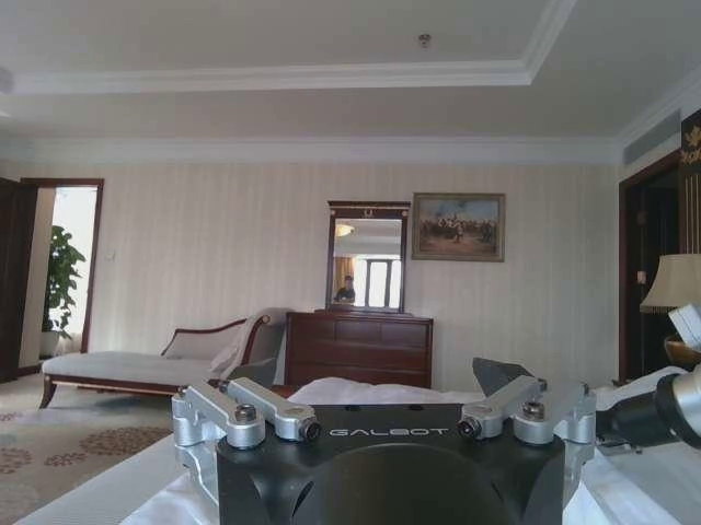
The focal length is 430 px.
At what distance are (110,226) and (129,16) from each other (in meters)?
2.299

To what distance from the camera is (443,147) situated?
12.962 ft

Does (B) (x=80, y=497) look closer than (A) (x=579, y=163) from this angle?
Yes

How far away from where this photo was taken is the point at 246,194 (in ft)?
13.603

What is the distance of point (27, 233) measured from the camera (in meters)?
4.477

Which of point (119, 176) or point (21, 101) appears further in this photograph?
point (119, 176)

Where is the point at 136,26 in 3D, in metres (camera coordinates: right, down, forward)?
(-1.348, -1.508, 2.676)

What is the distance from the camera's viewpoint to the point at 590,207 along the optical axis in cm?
374.5

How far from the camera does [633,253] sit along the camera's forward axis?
351.9cm

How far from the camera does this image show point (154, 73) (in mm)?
3222

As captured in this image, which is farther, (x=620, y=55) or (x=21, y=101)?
(x=21, y=101)

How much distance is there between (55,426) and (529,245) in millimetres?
3942

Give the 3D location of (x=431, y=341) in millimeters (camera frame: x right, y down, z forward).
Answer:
(611, 575, 3355)

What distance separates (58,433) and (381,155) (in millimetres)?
3309

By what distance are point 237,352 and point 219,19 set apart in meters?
2.273

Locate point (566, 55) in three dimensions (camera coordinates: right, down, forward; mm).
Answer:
(1293, -1284, 2584)

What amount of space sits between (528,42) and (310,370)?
2748 mm

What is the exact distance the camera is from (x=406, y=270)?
388.8 cm

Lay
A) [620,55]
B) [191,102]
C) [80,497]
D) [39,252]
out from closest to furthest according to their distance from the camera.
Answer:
[80,497] < [620,55] < [191,102] < [39,252]

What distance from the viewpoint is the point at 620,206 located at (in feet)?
11.946

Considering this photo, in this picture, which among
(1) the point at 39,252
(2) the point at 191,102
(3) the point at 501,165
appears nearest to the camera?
(2) the point at 191,102

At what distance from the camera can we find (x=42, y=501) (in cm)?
196.5

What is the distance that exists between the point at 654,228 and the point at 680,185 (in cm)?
73.2
